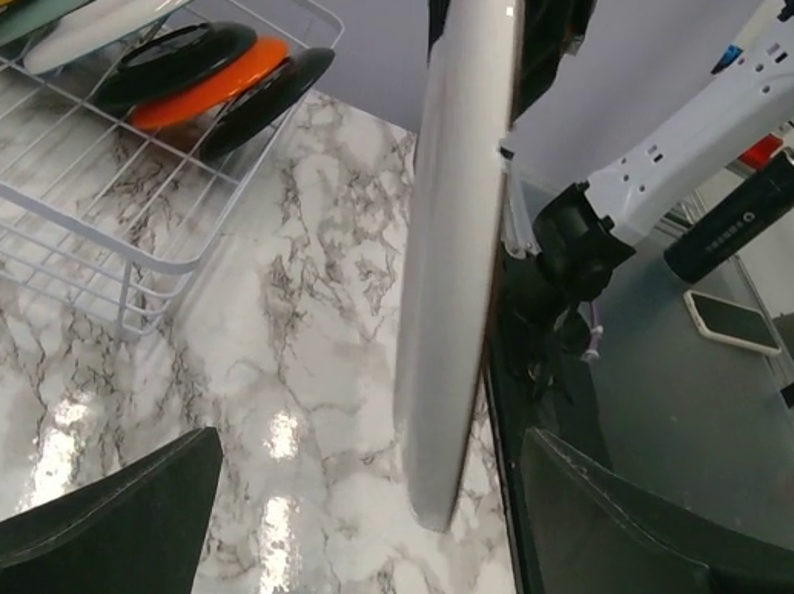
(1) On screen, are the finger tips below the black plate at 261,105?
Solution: Yes.
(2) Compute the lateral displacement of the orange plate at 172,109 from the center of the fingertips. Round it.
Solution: Measured left/right from the fingertips, the orange plate at 172,109 sits 17 cm left.
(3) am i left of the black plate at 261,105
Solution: no
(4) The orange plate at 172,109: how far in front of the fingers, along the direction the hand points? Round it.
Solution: Depth-wise, along the approach, the orange plate at 172,109 lies in front of the fingers by 38 cm.
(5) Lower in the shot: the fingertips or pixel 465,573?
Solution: Pixel 465,573 is lower in the shot.
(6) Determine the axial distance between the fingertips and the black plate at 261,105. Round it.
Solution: Along where the gripper points, the separation between its tips and the black plate at 261,105 is 39 cm.
